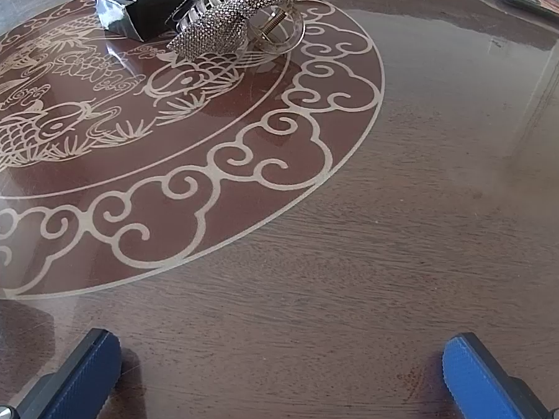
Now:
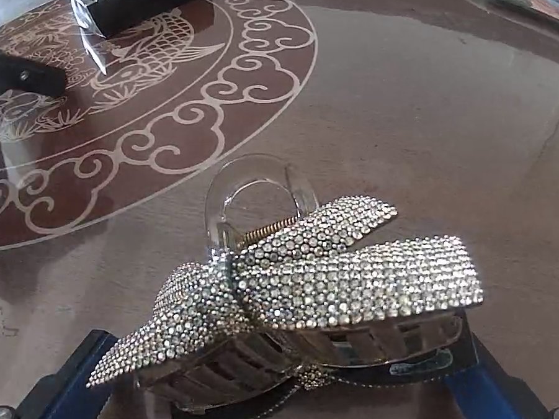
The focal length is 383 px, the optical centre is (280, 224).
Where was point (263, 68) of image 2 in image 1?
[336, 75]
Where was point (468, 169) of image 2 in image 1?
[542, 171]
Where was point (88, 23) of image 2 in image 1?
[119, 27]
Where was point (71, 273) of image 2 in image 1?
[201, 312]
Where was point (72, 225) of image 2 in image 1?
[183, 255]
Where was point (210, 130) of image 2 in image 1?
[310, 141]
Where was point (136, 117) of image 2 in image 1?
[219, 128]
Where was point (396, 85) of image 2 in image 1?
[463, 92]
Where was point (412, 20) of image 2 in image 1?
[449, 23]
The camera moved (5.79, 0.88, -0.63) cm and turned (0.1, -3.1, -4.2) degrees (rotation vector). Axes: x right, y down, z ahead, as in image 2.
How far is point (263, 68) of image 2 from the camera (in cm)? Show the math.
In image 1: (336, 75)
Lens distortion: too large to triangulate
Depth by eye: about 20.3 cm
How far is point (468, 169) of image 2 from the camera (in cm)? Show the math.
In image 1: (542, 171)
Lens distortion: too large to triangulate
Depth by eye: about 16.0 cm
